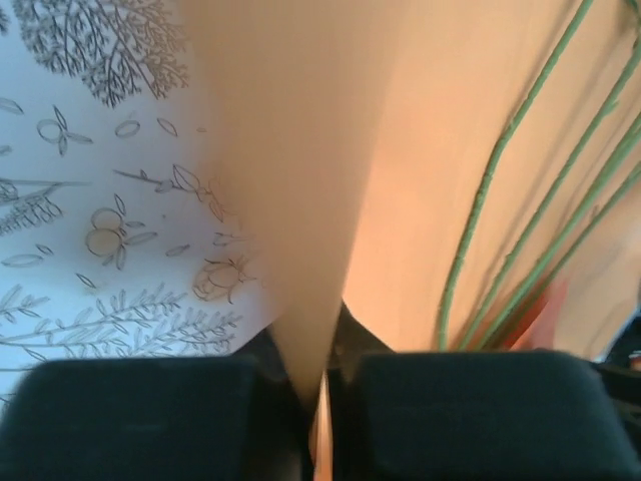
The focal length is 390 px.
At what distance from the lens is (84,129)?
115 millimetres

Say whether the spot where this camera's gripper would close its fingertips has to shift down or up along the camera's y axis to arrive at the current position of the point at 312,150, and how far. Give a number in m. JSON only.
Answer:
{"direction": "up", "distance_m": 0.056}

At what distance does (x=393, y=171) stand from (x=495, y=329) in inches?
7.82

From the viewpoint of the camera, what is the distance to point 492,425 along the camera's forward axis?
0.098ft

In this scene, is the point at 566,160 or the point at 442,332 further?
the point at 566,160

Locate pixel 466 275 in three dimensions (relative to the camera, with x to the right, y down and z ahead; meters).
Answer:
(0.101, 0.023, 0.265)

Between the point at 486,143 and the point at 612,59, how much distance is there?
147 millimetres

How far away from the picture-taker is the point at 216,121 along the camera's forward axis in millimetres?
136

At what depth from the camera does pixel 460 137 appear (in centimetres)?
21.3

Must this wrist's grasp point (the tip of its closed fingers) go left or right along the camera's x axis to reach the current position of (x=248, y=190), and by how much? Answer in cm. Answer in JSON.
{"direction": "left", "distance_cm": 2.7}

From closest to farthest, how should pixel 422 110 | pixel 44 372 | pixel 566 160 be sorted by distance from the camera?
pixel 44 372 < pixel 422 110 < pixel 566 160

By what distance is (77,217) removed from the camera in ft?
0.397

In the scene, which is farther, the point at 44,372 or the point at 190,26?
the point at 190,26

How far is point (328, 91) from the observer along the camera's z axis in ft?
0.518

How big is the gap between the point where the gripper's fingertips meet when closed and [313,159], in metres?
0.055

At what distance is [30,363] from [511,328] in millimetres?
339

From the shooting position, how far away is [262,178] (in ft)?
0.504

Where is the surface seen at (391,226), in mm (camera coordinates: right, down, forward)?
(39, -7, 205)

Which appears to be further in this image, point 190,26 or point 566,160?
point 566,160

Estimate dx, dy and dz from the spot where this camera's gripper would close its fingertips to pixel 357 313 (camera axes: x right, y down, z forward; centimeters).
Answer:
(2.1, 2.0, 6.4)

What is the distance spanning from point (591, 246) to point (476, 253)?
0.672 ft

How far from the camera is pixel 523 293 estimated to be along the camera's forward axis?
32.7cm

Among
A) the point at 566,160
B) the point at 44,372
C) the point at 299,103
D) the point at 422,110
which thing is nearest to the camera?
the point at 44,372

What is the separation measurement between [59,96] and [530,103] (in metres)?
0.246

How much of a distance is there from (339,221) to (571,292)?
0.329 metres

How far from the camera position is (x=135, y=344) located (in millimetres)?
146

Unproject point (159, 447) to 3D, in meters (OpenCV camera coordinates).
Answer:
(-0.012, 0.016, 0.029)
